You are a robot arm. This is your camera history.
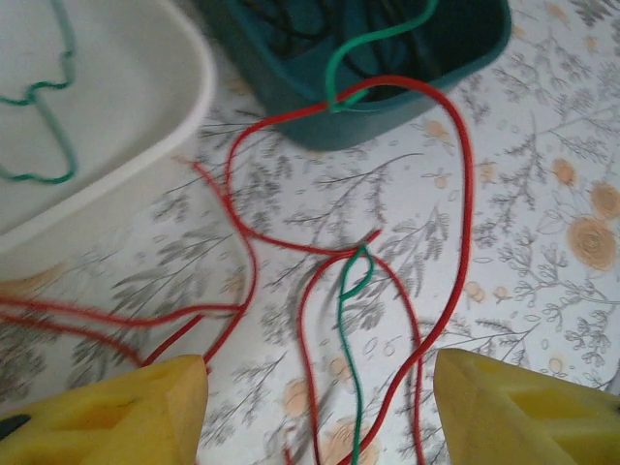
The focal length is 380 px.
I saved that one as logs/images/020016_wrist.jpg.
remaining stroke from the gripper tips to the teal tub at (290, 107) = 5.4 inches
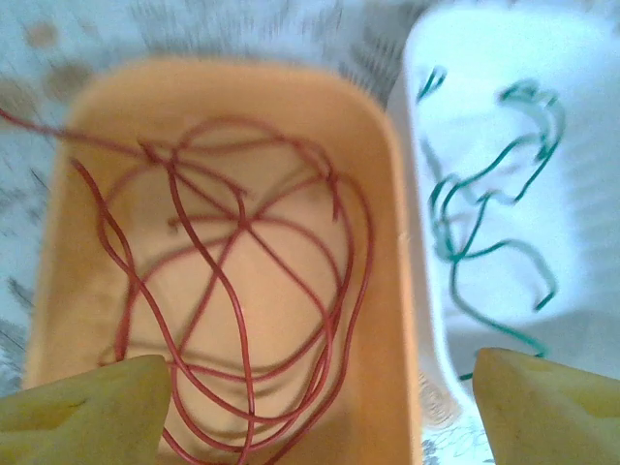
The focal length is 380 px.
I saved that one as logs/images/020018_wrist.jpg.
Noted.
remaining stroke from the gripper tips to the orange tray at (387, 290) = 3.7 inches
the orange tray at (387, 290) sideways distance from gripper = right 1.4 inches
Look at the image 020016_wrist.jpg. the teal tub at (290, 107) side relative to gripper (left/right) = left
